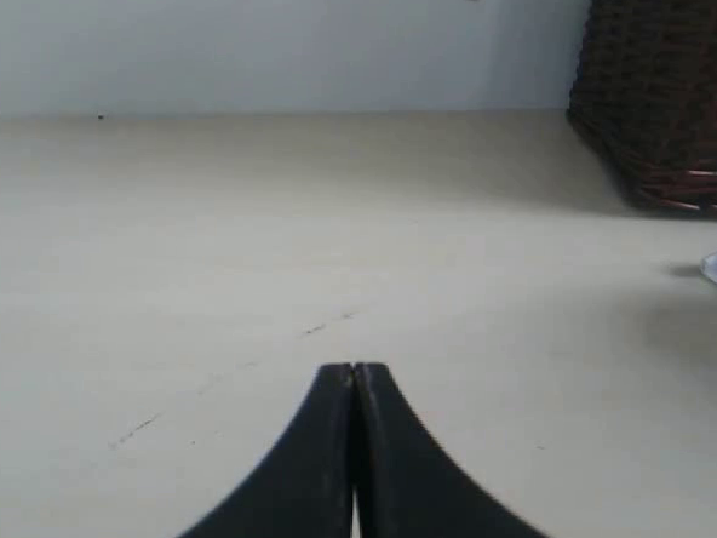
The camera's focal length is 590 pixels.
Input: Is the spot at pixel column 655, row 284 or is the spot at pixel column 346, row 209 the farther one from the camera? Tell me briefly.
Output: I'd go with the spot at pixel column 346, row 209.
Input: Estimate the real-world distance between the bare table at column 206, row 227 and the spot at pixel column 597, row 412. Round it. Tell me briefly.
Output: Approximately 12in.
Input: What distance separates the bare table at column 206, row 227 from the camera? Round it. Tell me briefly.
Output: Approximately 19in.
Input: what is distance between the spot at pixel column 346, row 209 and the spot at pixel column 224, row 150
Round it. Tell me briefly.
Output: It comes to 6in.
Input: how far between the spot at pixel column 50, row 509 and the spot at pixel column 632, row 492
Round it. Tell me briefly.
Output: Close to 11in.
